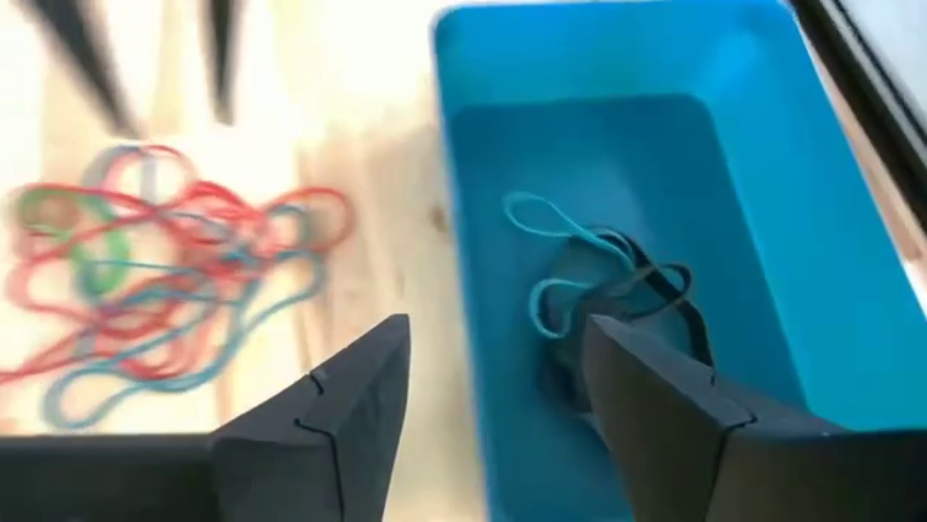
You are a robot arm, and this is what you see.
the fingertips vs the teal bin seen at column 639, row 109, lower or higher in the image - Lower.
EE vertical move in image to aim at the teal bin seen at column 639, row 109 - Up.
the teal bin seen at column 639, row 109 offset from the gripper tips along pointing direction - 8.5 inches.
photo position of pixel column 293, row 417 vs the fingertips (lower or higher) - Lower.
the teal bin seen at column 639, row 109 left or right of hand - Right.
